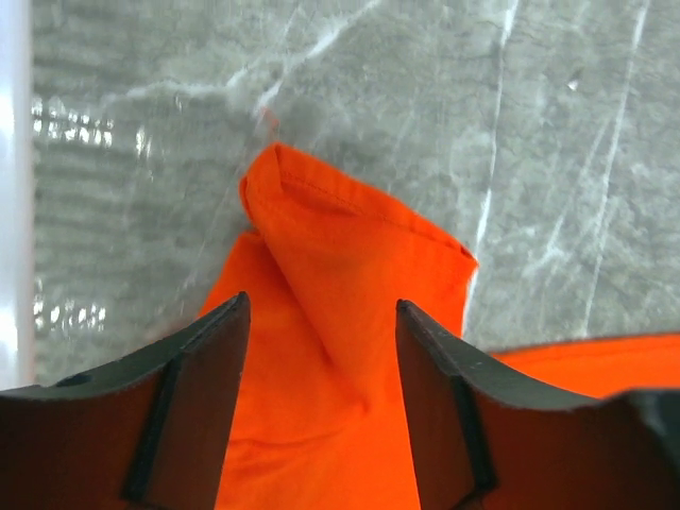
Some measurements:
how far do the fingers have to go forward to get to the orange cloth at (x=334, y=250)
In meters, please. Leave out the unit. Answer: 0.054
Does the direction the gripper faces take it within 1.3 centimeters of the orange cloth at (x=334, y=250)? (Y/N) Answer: N
